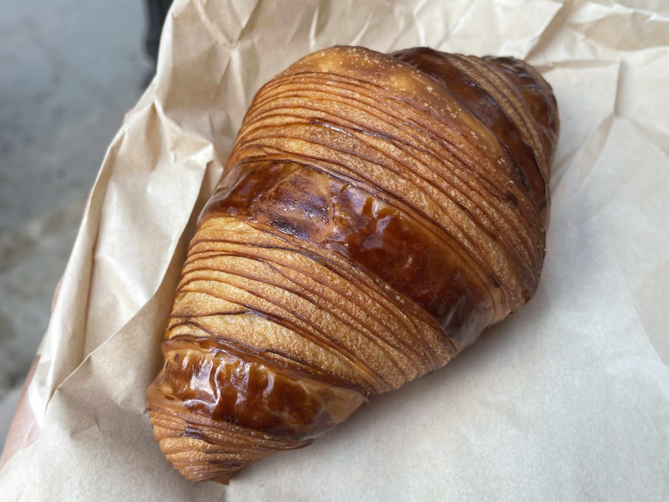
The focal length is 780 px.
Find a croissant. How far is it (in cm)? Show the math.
Position in the image: (350, 247)
Opposite edges: (166, 455), (518, 60)
Size in pixels = √((518 − 166)² + (455 − 60)²) = 529 px
True size ≈ 15.0 cm
Distance = focal length × true size ÷ size in pixels = 780 × 15.0 ÷ 529 = 22.1 cm
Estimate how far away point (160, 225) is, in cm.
26.5
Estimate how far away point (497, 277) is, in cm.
22.7
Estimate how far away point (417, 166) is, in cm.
21.5
